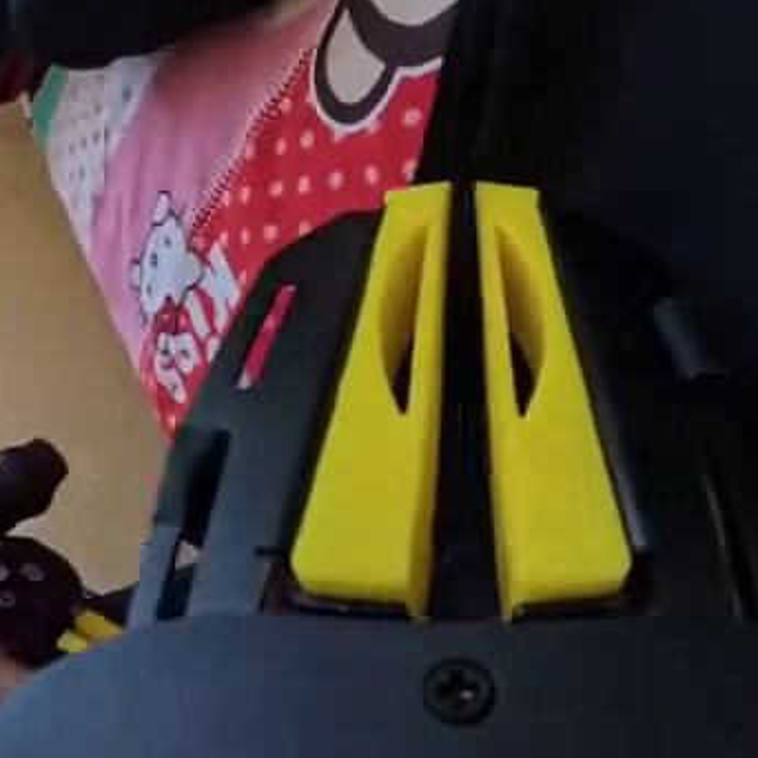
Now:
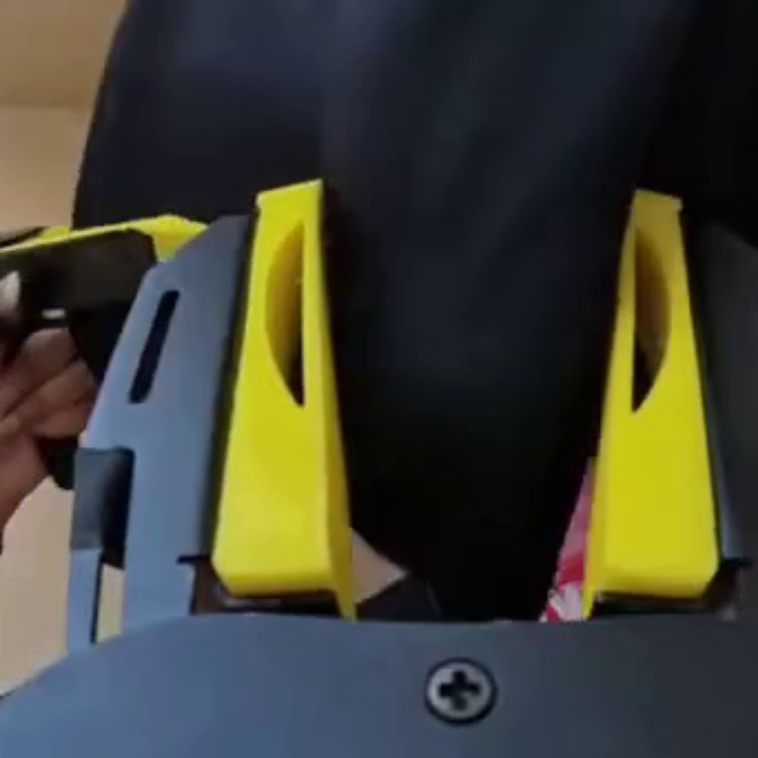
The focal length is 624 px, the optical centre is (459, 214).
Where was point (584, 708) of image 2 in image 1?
on the gripper
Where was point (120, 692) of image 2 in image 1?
on the gripper
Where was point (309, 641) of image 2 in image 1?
on the gripper
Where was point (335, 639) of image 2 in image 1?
on the gripper
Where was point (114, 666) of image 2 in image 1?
on the gripper
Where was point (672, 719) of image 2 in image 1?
on the gripper
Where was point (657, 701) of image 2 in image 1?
on the gripper
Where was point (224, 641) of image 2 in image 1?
on the gripper
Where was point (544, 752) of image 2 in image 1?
on the gripper
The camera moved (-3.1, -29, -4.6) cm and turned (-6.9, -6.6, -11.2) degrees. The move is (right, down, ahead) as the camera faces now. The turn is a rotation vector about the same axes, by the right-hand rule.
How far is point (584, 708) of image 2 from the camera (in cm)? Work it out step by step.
Match in image 1: it moves with the camera, so can't triangulate
Depth by eye ≈ 4.3 cm
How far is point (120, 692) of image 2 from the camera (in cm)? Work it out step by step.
Match in image 1: it moves with the camera, so can't triangulate
Depth by eye ≈ 4.2 cm
